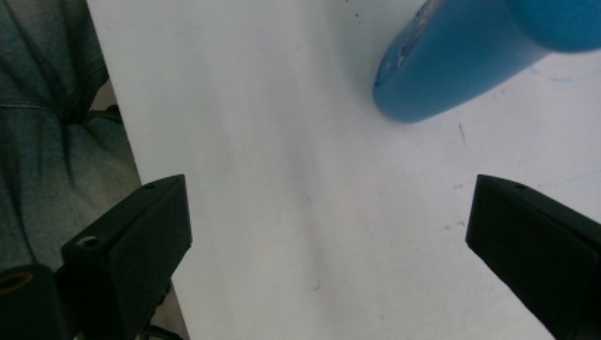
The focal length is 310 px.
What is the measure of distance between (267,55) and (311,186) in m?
0.101

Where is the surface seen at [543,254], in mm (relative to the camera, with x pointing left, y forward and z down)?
(-56, 70, 20)

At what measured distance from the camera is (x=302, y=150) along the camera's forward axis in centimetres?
22.6

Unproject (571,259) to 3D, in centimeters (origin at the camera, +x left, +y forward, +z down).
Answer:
(-5.6, 6.4, 1.9)

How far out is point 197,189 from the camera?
224 millimetres

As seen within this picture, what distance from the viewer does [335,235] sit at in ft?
0.742

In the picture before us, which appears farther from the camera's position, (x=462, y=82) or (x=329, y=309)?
(x=329, y=309)

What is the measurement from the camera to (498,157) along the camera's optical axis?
0.230m

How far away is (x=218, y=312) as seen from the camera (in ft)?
0.733

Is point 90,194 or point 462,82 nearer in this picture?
point 462,82

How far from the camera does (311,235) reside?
22.6 centimetres

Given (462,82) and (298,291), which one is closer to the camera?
(462,82)

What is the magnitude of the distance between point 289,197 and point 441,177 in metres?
0.114

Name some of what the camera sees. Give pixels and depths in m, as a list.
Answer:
- bottle (459, 64): 0.130 m

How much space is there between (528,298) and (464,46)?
0.094 m

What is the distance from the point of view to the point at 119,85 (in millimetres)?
223

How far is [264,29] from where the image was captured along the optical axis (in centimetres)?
22.6

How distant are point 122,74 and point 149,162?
0.221ft
